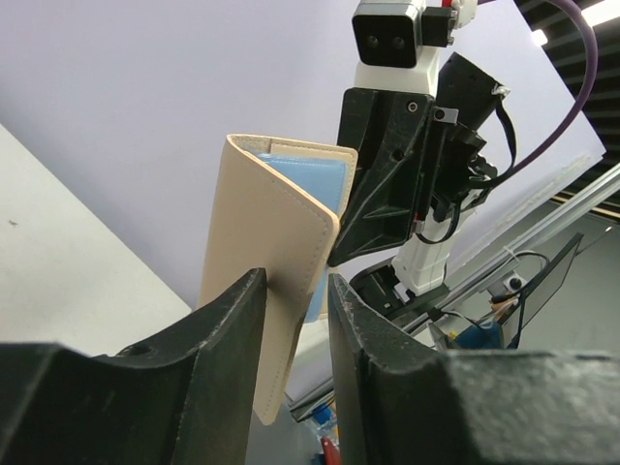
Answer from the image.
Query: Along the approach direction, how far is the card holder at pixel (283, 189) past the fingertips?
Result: 2.1 centimeters along the approach axis.
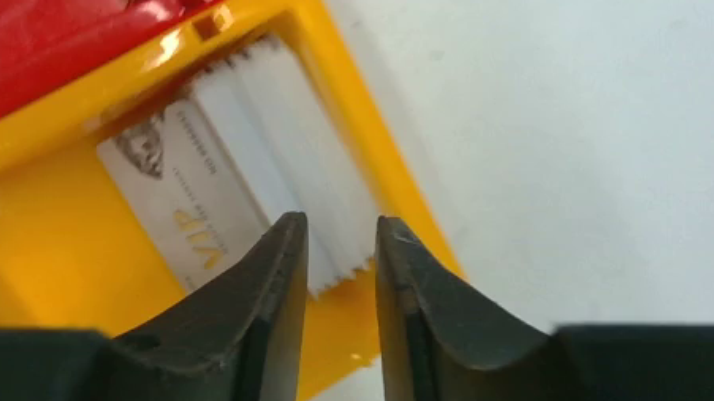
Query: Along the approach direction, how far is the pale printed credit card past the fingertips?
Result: 6.4 centimeters along the approach axis.
